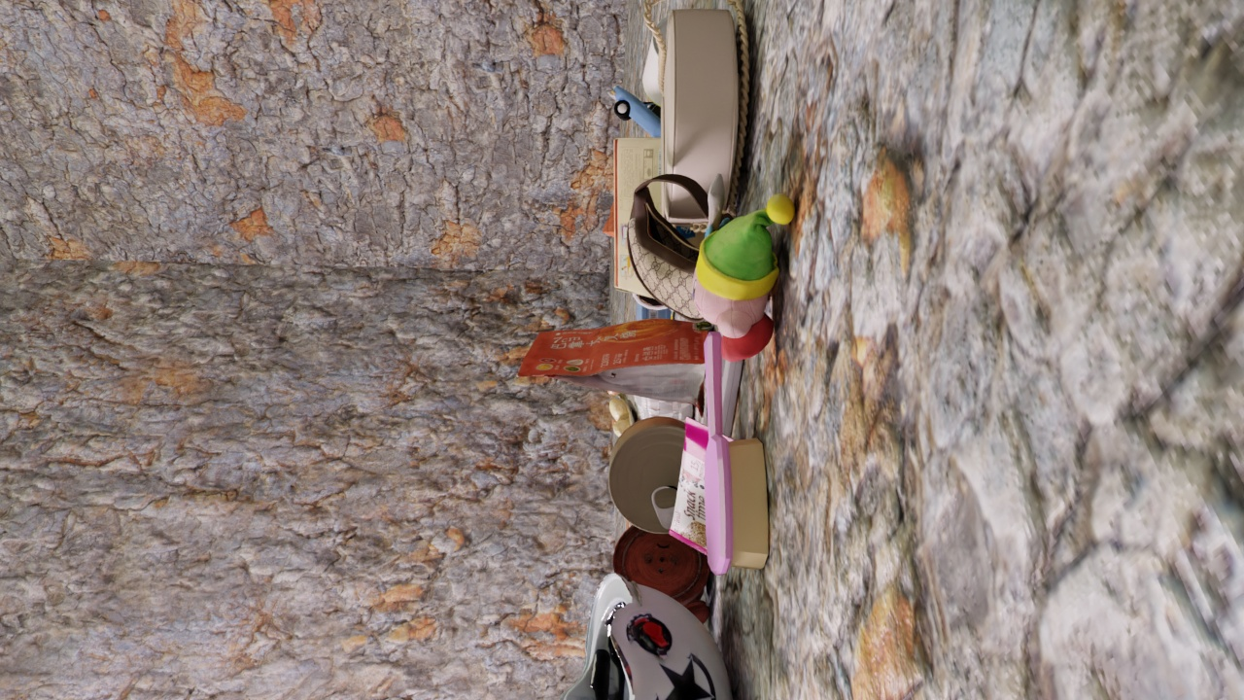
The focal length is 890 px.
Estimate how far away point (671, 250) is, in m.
0.856
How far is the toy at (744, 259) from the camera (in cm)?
75.5
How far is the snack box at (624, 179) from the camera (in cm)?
117.2
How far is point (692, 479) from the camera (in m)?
0.943
